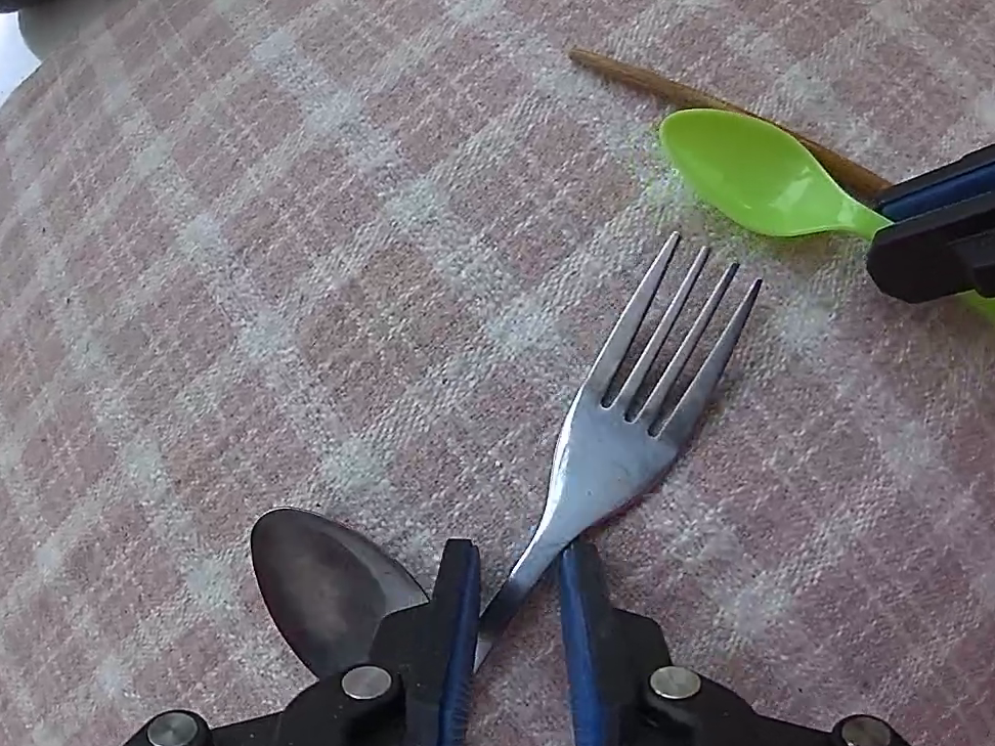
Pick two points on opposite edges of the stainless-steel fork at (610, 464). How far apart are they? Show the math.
Actual size: about 2.2 cm
Endpoints: (558, 436), (652, 488)
Apparent size = sqrt((652 - 558)^2 + (488 - 436)^2) = 107 px
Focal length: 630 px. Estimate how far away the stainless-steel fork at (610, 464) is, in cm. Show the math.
Depth = focal length * actual size / apparent size = 630 * 2.2 / 107 = 13.0 cm
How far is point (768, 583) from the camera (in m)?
0.121
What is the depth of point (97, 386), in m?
0.150
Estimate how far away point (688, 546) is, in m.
0.124
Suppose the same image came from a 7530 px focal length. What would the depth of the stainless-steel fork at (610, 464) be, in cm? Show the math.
Depth = focal length * actual size / apparent size = 7530 * 2.2 / 107 = 154.8 cm
